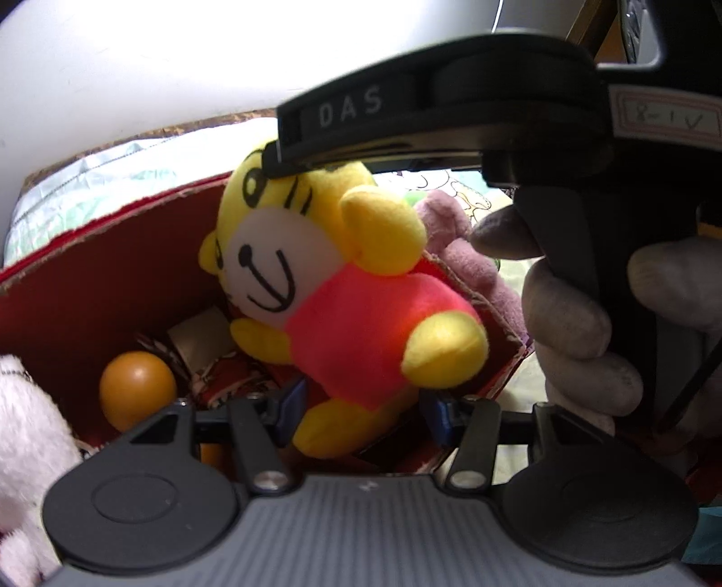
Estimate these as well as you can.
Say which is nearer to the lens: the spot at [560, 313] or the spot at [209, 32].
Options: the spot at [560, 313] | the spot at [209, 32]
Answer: the spot at [560, 313]
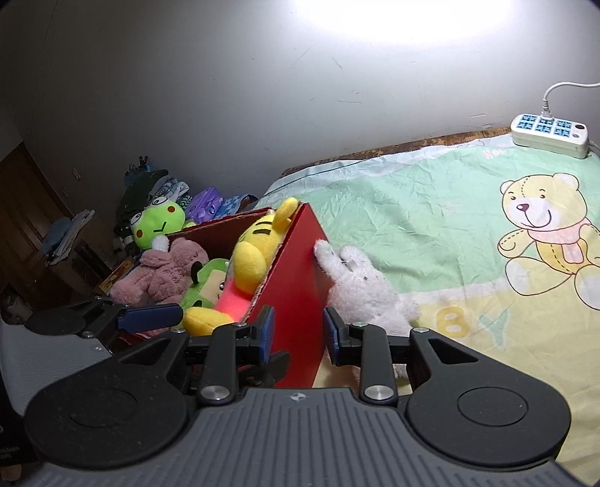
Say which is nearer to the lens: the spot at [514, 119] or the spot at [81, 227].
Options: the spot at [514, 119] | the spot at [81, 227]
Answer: the spot at [514, 119]
